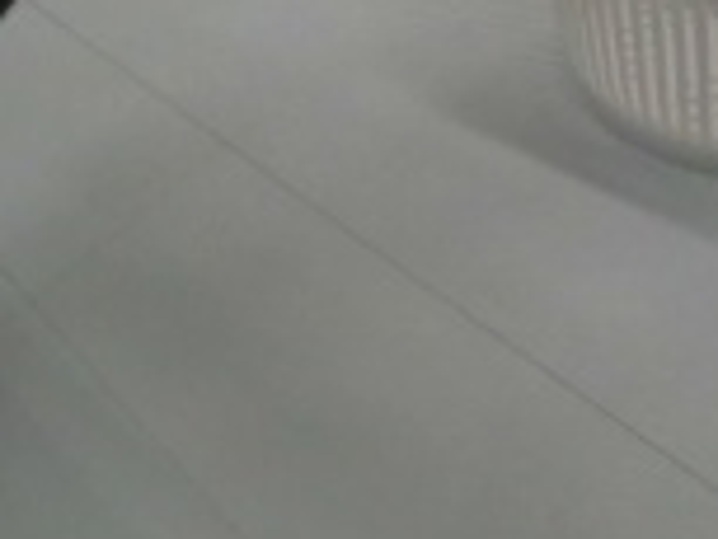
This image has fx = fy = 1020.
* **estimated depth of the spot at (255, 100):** 16 in
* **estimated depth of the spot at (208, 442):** 12 in
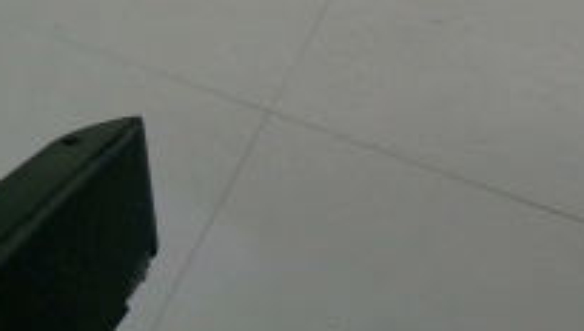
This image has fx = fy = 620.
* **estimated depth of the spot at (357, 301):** 7 in
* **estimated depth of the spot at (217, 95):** 9 in
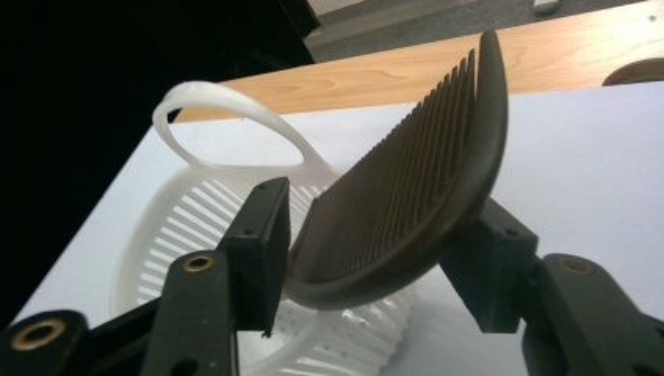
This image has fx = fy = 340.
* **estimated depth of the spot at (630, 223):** 6 in
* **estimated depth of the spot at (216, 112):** 18 in
